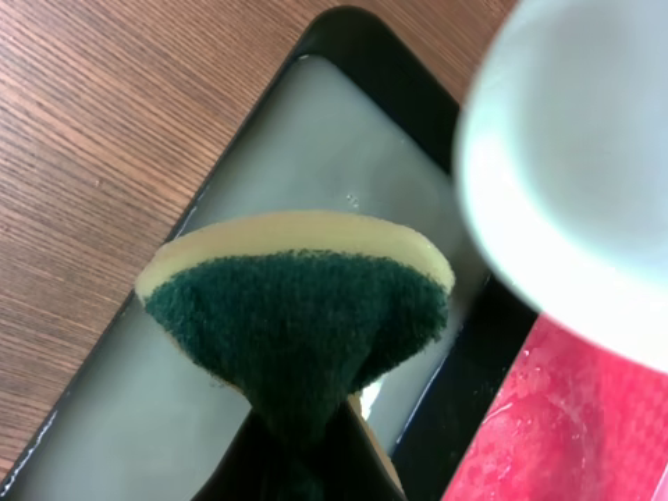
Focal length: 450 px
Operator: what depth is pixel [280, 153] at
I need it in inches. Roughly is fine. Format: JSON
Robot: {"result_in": 8}
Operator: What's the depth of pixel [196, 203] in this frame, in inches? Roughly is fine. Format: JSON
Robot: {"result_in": 8}
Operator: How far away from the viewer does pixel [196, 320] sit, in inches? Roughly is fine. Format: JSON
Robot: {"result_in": 3}
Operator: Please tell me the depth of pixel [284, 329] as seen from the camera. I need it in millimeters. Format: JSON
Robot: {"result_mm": 74}
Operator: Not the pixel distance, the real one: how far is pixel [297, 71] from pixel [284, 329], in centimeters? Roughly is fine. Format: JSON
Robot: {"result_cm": 17}
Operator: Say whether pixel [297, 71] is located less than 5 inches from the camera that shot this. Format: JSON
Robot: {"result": false}
